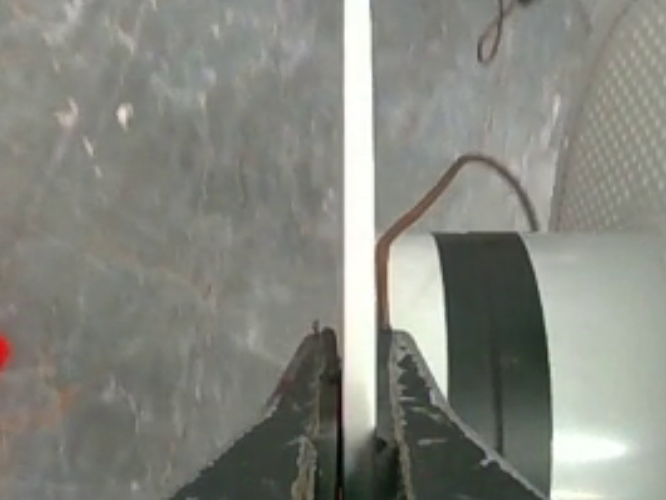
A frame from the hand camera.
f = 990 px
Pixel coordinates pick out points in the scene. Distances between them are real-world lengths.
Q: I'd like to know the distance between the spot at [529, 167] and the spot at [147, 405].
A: 21.7 centimeters
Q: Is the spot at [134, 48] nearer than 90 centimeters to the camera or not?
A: Yes
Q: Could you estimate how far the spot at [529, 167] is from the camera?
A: 48.6 centimeters
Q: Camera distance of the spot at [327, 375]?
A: 12.8 centimeters
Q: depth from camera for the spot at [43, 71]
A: 45.5 centimeters
